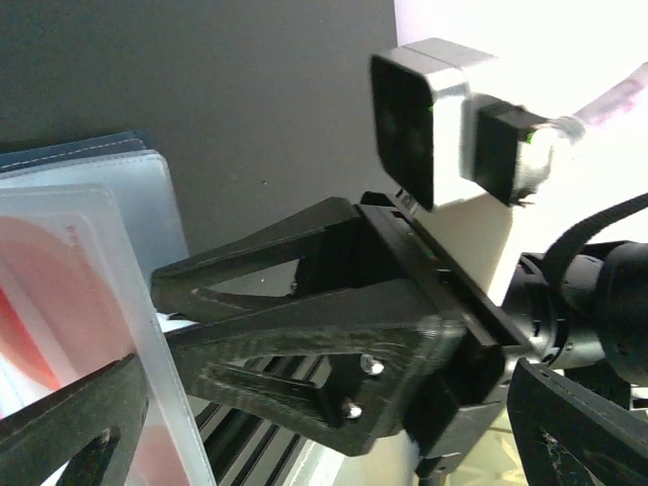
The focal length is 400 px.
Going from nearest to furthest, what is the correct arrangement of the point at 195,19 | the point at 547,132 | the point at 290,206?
the point at 547,132, the point at 195,19, the point at 290,206

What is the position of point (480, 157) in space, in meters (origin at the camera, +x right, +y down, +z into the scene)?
(0.041, -0.024, 0.106)

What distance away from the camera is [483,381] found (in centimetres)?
11.1

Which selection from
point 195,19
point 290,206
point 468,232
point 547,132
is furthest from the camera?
point 290,206

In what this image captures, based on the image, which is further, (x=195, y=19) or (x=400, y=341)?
(x=195, y=19)

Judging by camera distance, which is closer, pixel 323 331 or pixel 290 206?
pixel 323 331

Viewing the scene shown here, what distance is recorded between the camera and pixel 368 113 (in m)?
0.437

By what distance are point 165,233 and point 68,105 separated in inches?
2.35

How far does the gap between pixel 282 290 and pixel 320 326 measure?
0.541ft

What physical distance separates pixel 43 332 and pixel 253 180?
149 millimetres

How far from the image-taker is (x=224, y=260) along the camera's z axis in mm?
138

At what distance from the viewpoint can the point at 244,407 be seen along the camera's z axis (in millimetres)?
125

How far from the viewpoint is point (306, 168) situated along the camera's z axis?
30.3cm

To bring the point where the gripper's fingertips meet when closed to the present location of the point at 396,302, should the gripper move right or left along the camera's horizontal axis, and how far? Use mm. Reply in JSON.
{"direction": "right", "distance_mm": 20}

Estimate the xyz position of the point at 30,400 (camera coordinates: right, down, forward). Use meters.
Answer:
(-0.088, 0.046, 0.118)

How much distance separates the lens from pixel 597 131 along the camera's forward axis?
0.101 metres

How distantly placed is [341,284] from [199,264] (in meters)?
0.057

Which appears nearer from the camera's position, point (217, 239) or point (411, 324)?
point (411, 324)

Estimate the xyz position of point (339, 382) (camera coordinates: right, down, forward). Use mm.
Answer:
(5, 45, 132)

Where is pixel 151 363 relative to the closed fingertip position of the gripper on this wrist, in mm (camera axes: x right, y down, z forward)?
(-43, -4, 1)

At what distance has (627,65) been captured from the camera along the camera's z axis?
20.62 inches

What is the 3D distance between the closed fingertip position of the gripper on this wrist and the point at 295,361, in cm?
19.6

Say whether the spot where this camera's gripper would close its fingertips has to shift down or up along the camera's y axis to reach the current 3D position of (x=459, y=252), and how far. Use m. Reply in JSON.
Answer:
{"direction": "up", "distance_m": 0.031}

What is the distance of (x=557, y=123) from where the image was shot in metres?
0.097

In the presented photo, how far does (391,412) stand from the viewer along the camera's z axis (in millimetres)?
127

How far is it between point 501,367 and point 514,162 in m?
0.054
